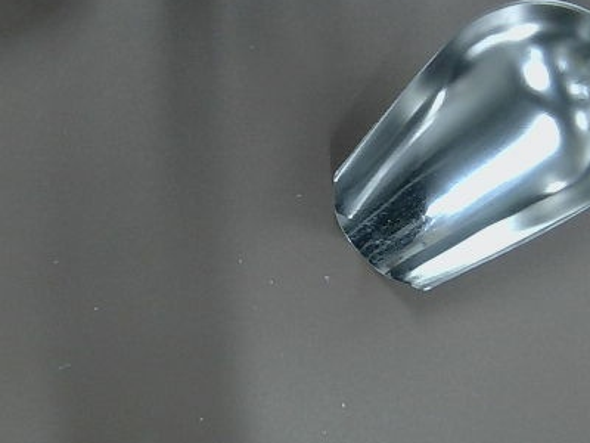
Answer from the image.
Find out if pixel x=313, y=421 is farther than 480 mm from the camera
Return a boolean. False
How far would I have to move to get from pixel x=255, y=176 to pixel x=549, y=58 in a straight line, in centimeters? roughly 14.6 cm
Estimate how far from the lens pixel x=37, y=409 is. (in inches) It's 13.3 in away.
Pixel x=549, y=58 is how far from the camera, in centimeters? Roughly 30.1 cm.
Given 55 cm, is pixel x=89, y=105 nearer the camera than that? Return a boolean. True
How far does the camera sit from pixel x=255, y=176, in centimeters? Close to 33.6 cm.
